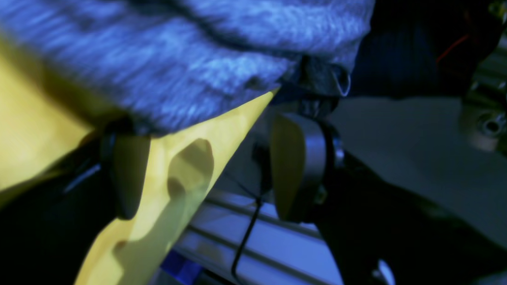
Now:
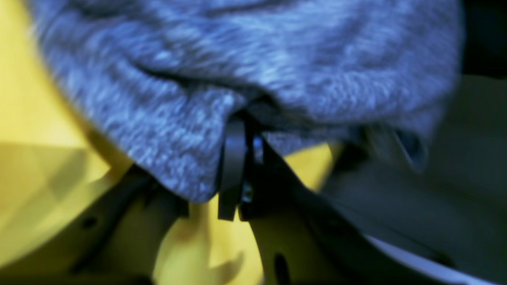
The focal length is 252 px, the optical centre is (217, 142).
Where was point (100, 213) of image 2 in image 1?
on the gripper
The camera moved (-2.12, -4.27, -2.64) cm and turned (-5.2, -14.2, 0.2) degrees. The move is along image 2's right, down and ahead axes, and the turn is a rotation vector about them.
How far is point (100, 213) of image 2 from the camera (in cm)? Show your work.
Match in image 1: it moves with the camera, so can't triangulate
Estimated depth ≈ 6.4 cm
